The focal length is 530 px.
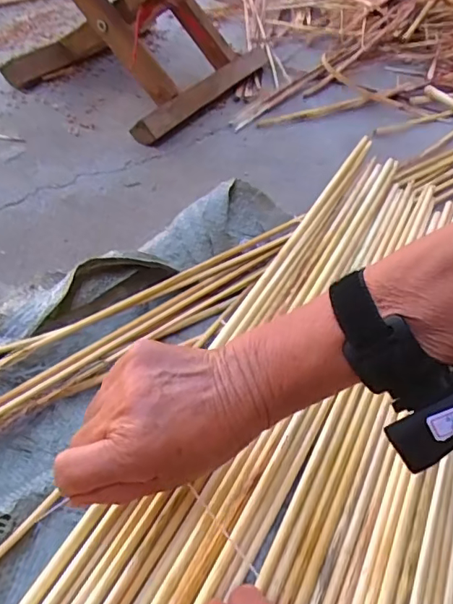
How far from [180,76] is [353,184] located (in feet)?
1.305

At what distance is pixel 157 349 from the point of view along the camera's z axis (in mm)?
293

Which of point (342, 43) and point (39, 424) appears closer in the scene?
point (39, 424)

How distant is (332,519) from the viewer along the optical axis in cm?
33.1

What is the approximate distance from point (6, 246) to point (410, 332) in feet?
1.256

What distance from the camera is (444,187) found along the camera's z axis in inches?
23.89

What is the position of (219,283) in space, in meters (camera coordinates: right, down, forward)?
(-0.006, -0.016, 0.447)

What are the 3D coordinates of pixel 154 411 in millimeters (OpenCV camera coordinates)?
(-36, 54, 264)

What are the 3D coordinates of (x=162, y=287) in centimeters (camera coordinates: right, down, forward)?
(-5.0, -1.2, 42.5)

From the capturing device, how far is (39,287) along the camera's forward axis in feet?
1.410

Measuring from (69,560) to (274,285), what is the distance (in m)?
0.246

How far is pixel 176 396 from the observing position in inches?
10.79

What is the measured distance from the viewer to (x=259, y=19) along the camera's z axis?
2.921ft

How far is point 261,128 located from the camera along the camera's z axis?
680 millimetres

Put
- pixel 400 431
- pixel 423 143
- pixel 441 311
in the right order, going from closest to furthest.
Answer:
1. pixel 441 311
2. pixel 400 431
3. pixel 423 143

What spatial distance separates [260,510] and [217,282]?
191mm

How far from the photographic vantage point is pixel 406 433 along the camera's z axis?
281 millimetres

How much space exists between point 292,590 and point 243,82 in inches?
25.54

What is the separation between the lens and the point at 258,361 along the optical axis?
0.959 ft

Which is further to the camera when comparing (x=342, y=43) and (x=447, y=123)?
(x=342, y=43)

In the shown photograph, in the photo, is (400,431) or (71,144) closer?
(400,431)

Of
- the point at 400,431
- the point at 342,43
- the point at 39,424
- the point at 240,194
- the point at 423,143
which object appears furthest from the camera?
the point at 342,43

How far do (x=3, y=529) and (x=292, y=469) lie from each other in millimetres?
174
